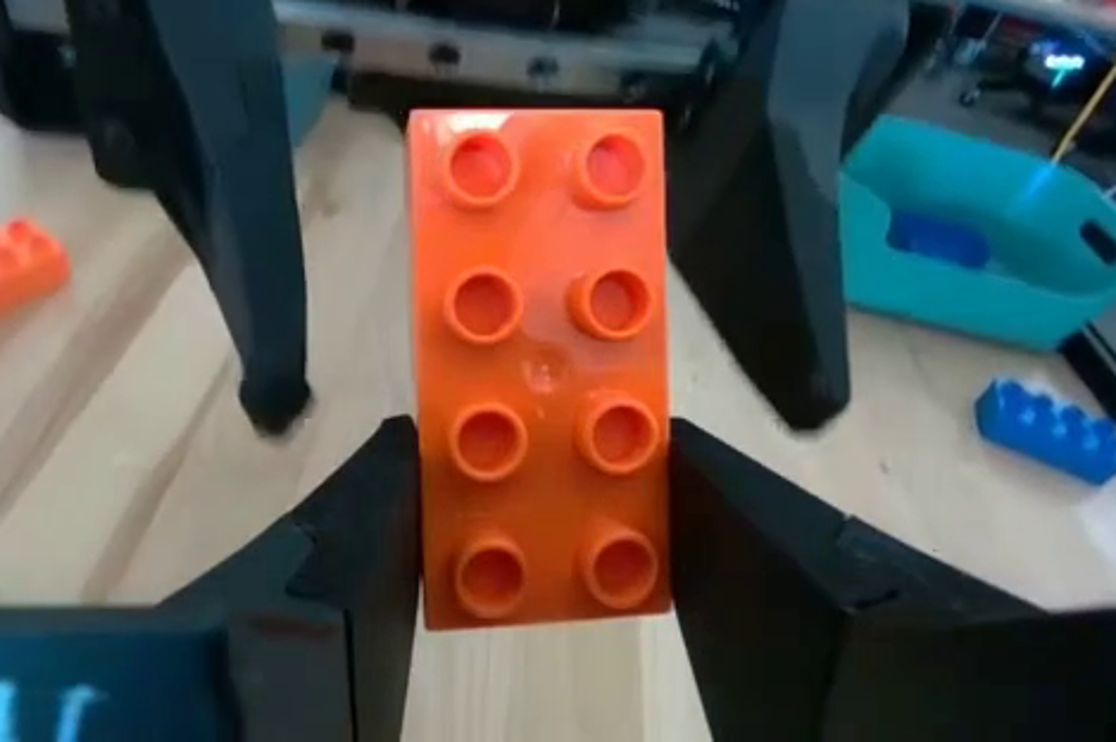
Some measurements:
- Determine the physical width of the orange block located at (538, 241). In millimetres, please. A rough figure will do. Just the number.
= 31
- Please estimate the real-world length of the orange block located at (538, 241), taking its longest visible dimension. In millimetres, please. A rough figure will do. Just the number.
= 63
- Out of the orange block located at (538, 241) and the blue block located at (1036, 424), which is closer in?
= orange block
